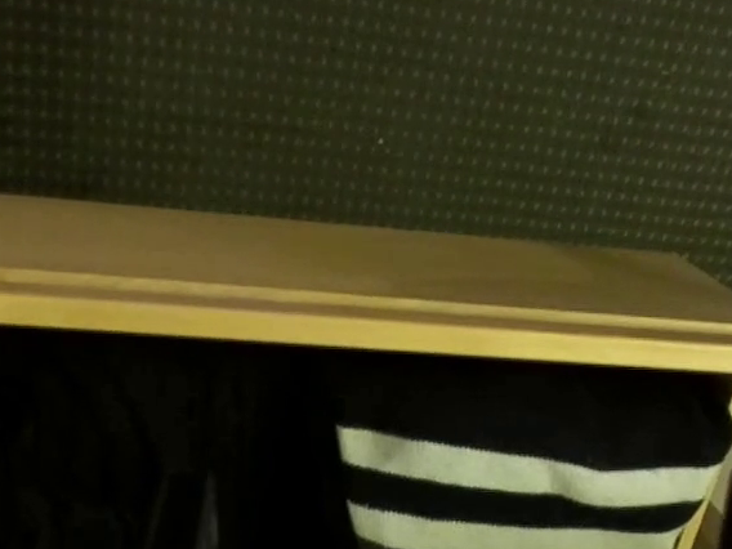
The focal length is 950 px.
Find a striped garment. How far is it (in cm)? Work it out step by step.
Position in the image: (523, 508)
Edges: (348, 505), (690, 520)
Apparent span = √((690 − 348)² + (520 − 505)²) = 342 px
True span ≈ 24.6 cm
Distance from the camera = focal length × true span / apparent span = 950 × 24.6 / 342 = 68.3 cm
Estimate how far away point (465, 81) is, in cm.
125.0
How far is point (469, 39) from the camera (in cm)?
122.6
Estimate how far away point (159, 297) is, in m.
0.586
